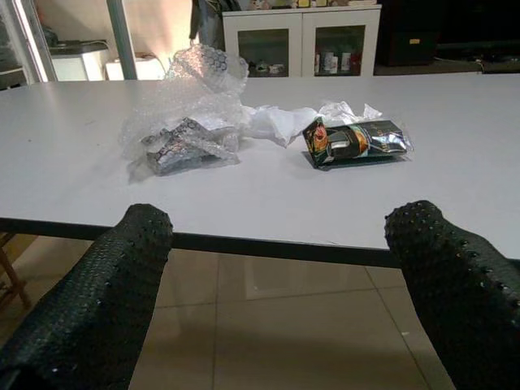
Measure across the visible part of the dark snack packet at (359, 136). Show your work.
Actual span ≈ 9.4 cm
Opposite edges: (306, 144), (401, 130)
Span in the image = √((401 − 306)² + (144 − 130)²) = 96 px
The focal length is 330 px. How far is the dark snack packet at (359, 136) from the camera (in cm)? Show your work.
Depth = focal length × actual span ÷ span in the image = 330 × 9.4 ÷ 96 = 32.3 cm
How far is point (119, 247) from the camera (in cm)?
7.2
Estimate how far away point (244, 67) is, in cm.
32.9
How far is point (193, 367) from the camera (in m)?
0.82
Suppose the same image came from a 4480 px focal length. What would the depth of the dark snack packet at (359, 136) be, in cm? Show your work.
Depth = focal length × actual span ÷ span in the image = 4480 × 9.4 ÷ 96 = 438.7 cm
